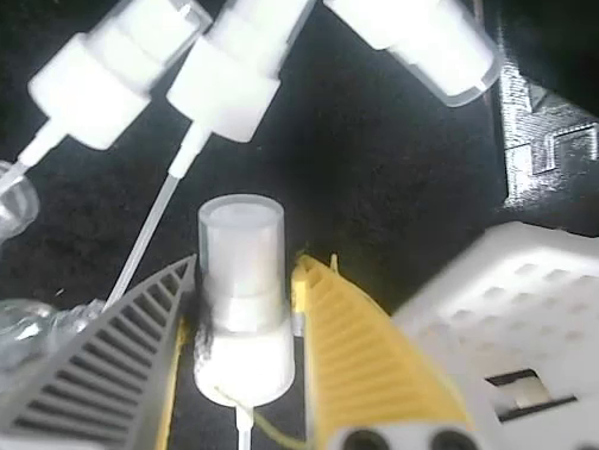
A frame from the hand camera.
### The spot at column 190, row 62 is how far from the camera? Answer in centimetres. Answer in JSON.
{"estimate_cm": 12.9}

### the depth at the spot at column 359, row 35? Answer in centimetres. Answer in JSON.
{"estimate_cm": 13.9}

### Can you tell how far the spot at column 385, row 107 is from the camera? Answer in centimetres. Answer in JSON.
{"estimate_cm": 14.7}

### What's the depth to the spot at column 392, row 223? Answer in centimetres. Answer in JSON.
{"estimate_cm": 16.4}

